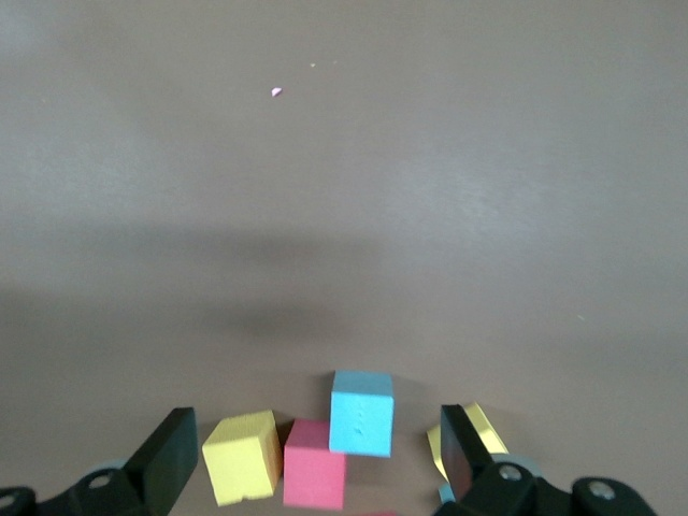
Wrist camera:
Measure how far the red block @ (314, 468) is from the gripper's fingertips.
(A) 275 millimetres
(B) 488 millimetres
A
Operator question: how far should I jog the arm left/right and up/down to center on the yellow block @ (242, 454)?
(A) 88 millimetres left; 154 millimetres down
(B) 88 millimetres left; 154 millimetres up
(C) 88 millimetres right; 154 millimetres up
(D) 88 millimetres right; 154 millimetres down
A
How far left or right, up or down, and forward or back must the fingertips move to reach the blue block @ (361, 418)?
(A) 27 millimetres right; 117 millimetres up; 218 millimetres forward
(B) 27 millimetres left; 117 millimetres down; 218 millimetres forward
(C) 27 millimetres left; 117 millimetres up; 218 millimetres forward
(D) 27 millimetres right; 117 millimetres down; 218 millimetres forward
D
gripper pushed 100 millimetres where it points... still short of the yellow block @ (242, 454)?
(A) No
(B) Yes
B
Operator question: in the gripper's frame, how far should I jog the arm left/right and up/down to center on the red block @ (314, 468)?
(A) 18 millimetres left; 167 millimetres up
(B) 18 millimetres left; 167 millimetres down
B
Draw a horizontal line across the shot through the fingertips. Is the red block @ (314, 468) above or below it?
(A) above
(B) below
B
